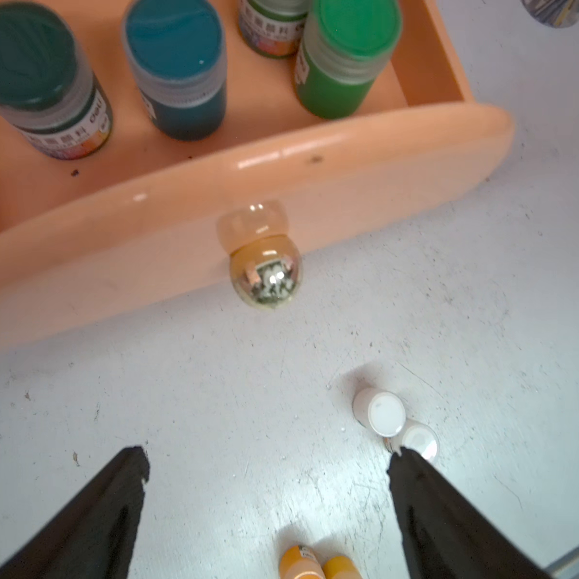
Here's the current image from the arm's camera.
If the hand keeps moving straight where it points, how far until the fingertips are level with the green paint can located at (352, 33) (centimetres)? I'd say 7.7 cm.
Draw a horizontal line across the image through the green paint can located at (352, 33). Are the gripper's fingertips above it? No.
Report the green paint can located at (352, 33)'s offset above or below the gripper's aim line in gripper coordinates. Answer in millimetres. The up/down move of the end effector in its own frame that lines it up with the green paint can located at (352, 33) is 110 mm up.
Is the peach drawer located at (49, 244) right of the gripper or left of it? Left, as far as I can tell.
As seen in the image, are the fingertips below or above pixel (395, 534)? In the image, the fingertips are above pixel (395, 534).
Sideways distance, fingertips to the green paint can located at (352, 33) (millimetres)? Roughly 30 mm to the right for the green paint can located at (352, 33).
